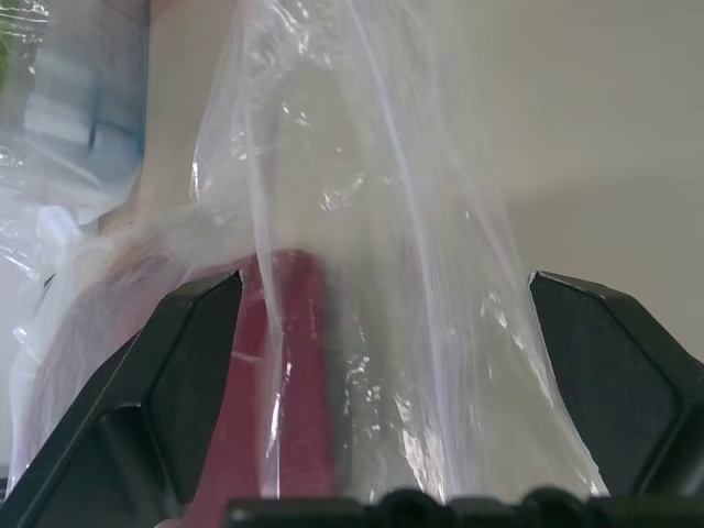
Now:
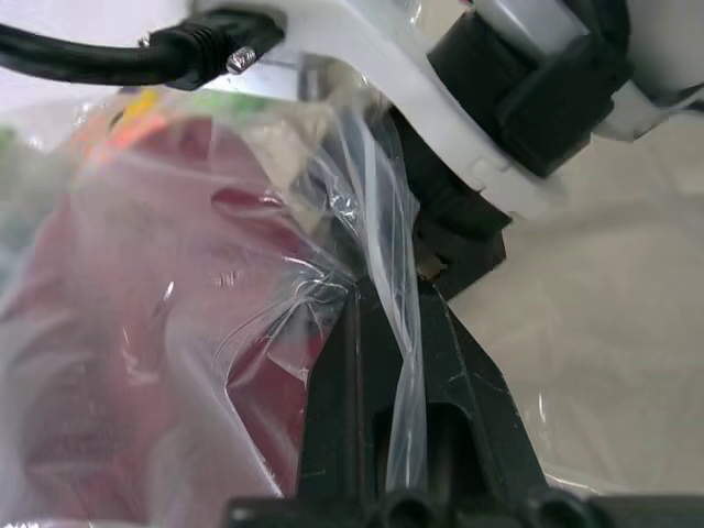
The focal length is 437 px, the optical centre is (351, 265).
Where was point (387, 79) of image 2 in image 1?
out of view
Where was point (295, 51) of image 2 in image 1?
out of view
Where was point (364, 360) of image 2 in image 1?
on the gripper
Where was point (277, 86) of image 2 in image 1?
out of view
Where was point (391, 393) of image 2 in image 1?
on the gripper
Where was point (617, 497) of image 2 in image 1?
on the gripper
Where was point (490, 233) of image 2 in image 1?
out of view
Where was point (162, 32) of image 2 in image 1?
out of view
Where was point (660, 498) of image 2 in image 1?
on the gripper
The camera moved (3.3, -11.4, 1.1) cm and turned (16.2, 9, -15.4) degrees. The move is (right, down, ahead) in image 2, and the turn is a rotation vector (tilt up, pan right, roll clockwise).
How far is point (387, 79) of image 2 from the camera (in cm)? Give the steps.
Same point in image 1: out of view, so can't triangulate
Depth by eye ≈ 9.2 cm
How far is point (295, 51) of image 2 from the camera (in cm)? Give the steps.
Same point in image 1: out of view, so can't triangulate
Depth by eye ≈ 9.5 cm
